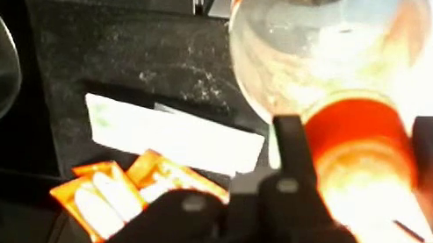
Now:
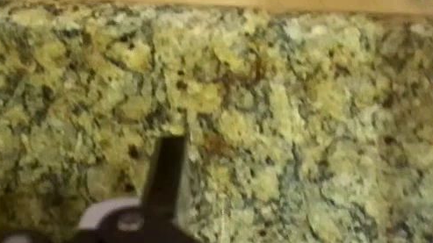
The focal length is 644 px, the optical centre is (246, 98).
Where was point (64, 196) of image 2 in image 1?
out of view
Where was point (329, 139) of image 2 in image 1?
out of view
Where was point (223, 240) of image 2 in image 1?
out of view
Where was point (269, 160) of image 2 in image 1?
out of view
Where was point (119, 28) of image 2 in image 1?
out of view
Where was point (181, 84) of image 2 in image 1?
out of view
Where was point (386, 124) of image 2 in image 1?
out of view
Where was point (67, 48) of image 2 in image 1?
out of view
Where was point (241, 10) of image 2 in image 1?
out of view
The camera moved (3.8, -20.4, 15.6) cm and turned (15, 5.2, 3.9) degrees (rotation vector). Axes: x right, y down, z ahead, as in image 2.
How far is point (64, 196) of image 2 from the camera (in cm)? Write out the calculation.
Same point in image 1: out of view, so can't triangulate
Estimated depth ≈ 42.3 cm
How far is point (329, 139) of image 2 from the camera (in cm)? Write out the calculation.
Same point in image 1: out of view, so can't triangulate
Estimated depth ≈ 39.8 cm
